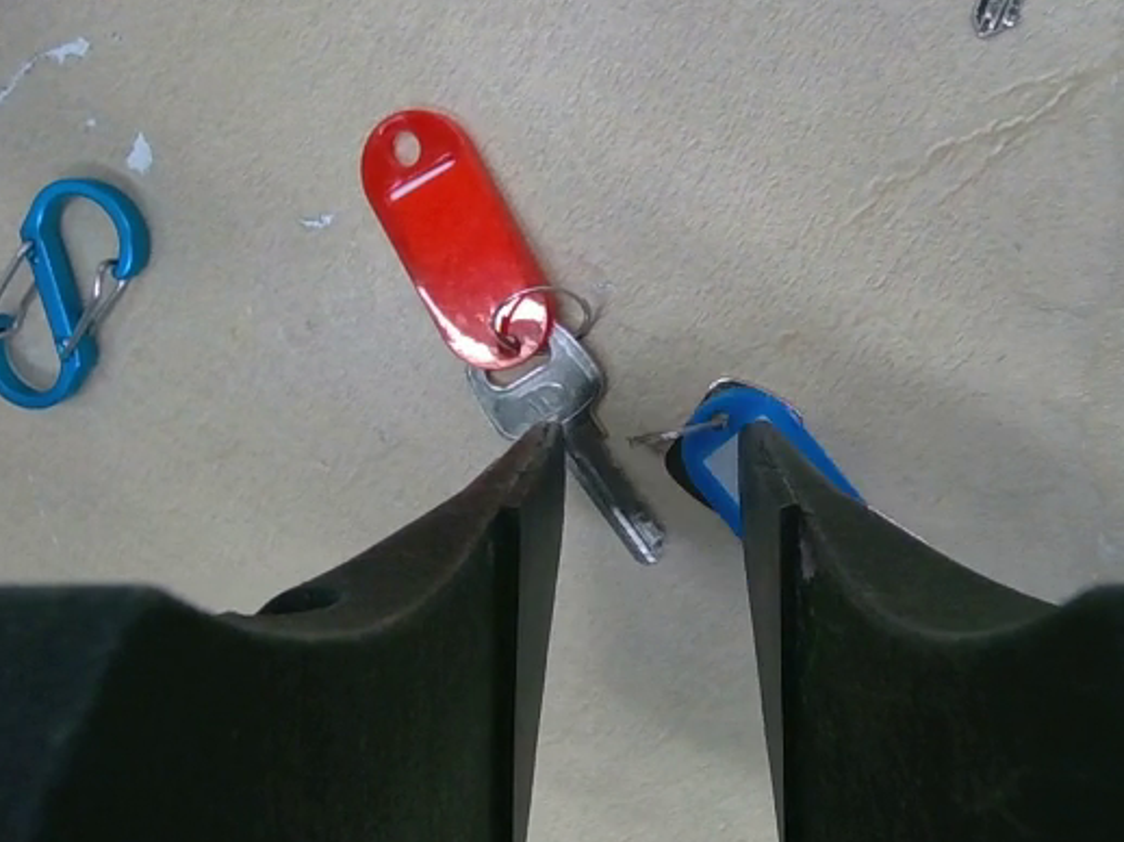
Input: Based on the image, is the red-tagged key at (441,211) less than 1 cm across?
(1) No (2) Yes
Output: 1
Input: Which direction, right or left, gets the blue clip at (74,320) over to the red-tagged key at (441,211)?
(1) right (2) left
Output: 1
